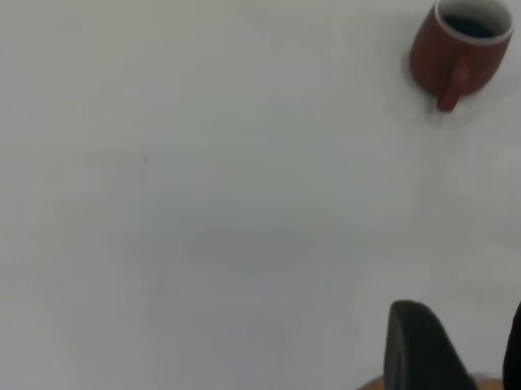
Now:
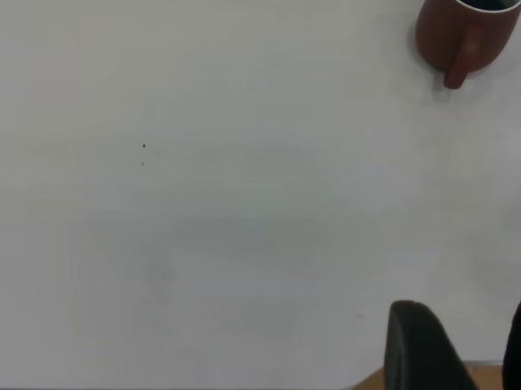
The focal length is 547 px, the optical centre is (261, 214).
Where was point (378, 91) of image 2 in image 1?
[373, 113]
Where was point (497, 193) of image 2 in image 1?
[486, 213]
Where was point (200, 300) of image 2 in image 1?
[199, 311]
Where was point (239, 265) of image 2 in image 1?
[238, 278]
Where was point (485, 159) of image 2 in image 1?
[475, 180]
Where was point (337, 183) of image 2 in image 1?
[333, 201]
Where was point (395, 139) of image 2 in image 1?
[389, 160]
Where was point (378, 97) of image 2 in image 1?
[373, 118]
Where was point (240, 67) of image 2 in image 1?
[242, 88]
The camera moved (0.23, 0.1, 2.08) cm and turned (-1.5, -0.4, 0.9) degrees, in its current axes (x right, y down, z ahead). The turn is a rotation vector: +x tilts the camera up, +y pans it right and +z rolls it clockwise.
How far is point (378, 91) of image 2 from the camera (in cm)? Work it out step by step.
Same point in image 1: (373, 113)
Lens distortion: small
With the camera's turn undone = (373, 113) rotated by (1.5, 0.4, -0.9) degrees = (376, 96)
Disparity in y = 96 - 91 = 5 px, too small to triangulate
Estimated depth ≈ 56.7 cm
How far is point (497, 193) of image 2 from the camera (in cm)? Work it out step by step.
Same point in image 1: (486, 213)
Lens distortion: small
With the camera's turn undone = (486, 213) rotated by (1.5, 0.4, -0.9) degrees = (490, 195)
Disparity in x = 490 - 497 = -7 px, too small to triangulate
Estimated depth ≈ 51.8 cm
